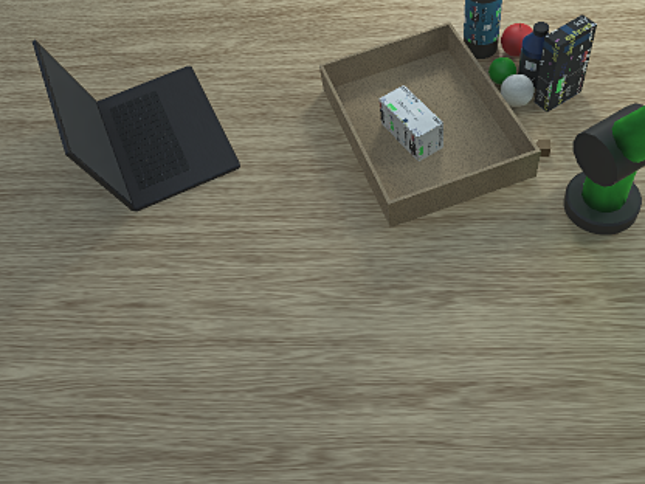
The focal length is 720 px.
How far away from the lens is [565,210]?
1.314 m

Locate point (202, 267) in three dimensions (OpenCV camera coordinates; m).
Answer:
(-0.226, 0.048, 1.353)

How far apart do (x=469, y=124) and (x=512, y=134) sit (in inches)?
3.96

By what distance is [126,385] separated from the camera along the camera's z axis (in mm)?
1240

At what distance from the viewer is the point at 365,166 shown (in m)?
1.387

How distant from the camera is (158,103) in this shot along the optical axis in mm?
1593

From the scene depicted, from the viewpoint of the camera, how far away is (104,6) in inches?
72.18

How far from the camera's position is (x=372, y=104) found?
4.994 ft

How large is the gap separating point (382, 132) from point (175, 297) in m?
0.533

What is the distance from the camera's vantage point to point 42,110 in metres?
1.646

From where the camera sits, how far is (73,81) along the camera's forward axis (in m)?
1.536

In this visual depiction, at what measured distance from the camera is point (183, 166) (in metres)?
1.480

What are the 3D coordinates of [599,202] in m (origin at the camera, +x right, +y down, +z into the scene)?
(0.484, -0.069, 1.250)

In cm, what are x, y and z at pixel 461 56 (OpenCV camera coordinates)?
(29.7, -39.6, 151.7)

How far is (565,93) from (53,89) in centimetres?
101.3
